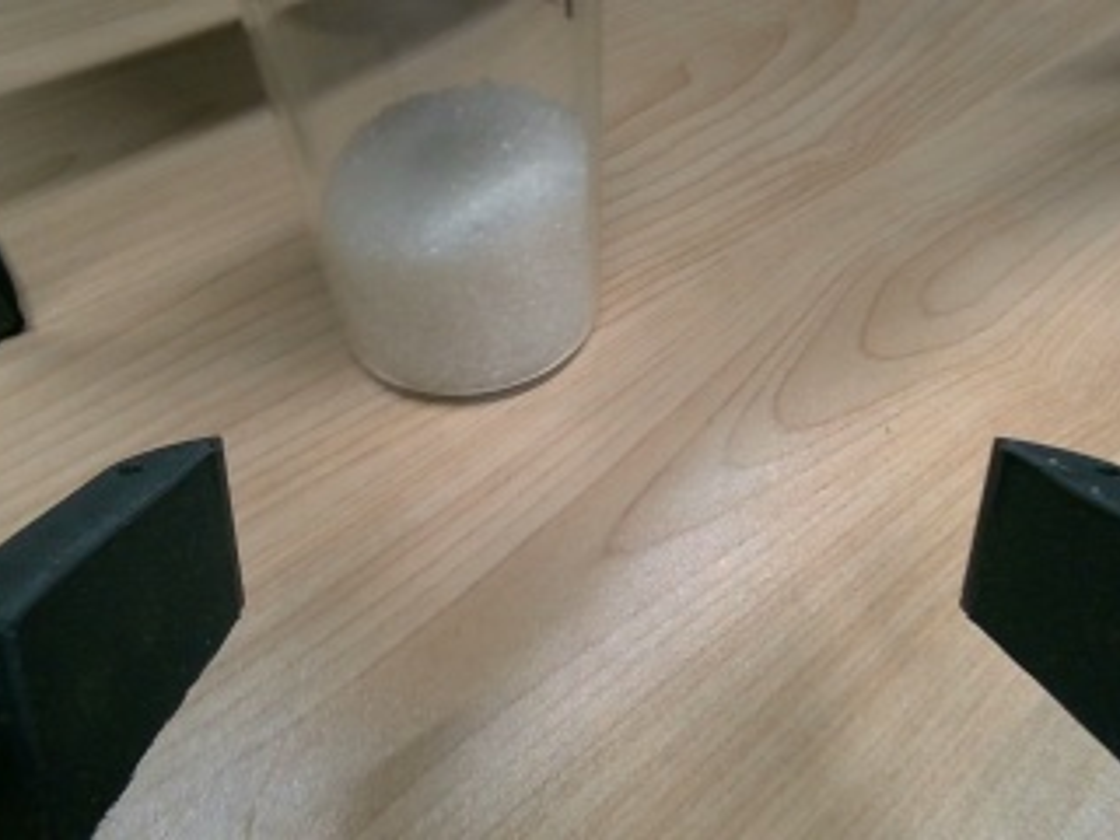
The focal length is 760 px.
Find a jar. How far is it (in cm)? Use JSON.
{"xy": [432, 92], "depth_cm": 8.5}
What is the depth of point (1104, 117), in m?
0.17
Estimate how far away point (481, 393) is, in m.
0.12
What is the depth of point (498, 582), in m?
0.10
